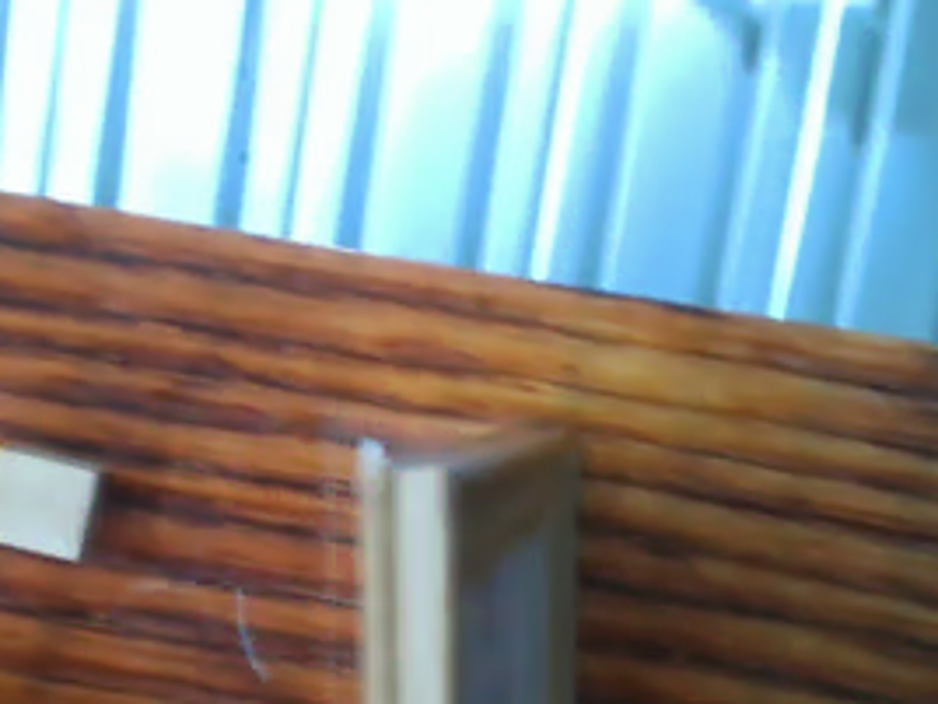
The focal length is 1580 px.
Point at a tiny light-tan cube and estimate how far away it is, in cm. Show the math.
Position in the image: (43, 481)
Opposite edges: (29, 551), (50, 456)
Size in pixels = √((50 - 29)² + (551 - 456)²) = 97 px
Actual size ≈ 3.1 cm
Distance = focal length × actual size / size in pixels = 1580 × 3.1 / 97 = 50.5 cm
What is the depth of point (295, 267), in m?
0.517
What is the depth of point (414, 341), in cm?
52.1
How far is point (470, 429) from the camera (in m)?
0.525
